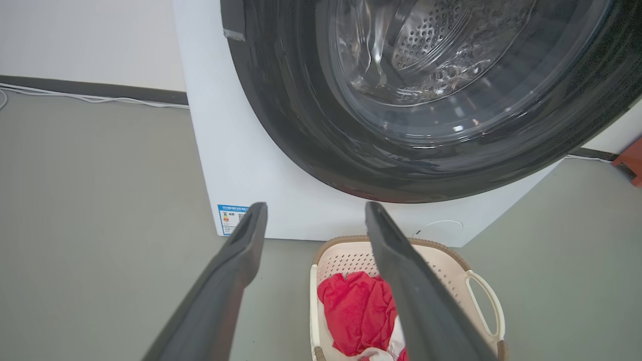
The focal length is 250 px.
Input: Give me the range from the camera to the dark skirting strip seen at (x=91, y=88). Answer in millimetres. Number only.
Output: 802
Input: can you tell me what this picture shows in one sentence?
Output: a two-fingered gripper is above a light basket holding red and white cloth, in front of a white front-loading washing machine on a grey floor.
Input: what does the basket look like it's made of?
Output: plastic
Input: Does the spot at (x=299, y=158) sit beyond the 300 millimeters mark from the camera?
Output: Yes
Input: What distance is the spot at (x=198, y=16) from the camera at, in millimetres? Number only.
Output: 258
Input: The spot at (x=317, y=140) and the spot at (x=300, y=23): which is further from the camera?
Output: spot at (x=317, y=140)
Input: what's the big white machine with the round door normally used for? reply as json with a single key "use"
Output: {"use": "washing clothes"}
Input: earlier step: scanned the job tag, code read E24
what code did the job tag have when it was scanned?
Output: E24
